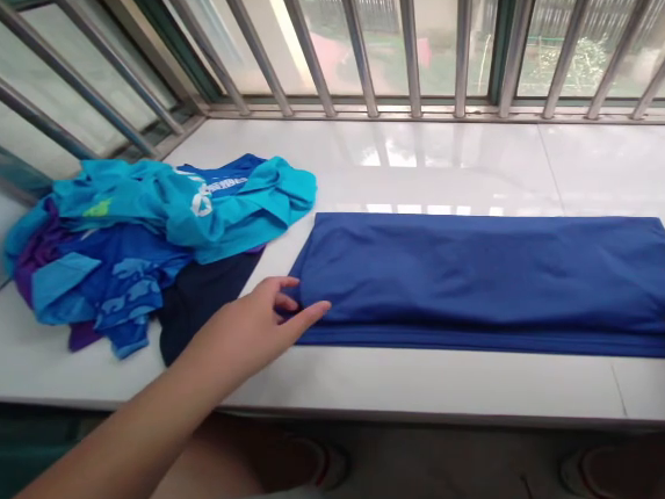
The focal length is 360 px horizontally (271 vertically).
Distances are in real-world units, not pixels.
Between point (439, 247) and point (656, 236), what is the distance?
33.0cm

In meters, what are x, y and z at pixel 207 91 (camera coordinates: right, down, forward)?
(-0.297, -0.494, 0.886)

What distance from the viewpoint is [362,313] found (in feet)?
1.660

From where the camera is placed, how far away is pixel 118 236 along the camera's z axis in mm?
603

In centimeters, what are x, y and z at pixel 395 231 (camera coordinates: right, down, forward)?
(9.6, -3.3, 56.6)

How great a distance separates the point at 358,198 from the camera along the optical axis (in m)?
1.179

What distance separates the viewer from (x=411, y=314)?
0.485m

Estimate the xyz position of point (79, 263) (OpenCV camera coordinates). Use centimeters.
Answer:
(-30.7, 0.9, 59.7)

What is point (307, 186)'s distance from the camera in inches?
26.15

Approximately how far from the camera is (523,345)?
1.428 feet

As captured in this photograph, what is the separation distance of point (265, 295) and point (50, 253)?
33.5 centimetres

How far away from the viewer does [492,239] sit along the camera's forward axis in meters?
0.504

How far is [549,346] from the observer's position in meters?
0.425

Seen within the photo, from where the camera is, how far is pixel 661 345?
0.379 metres
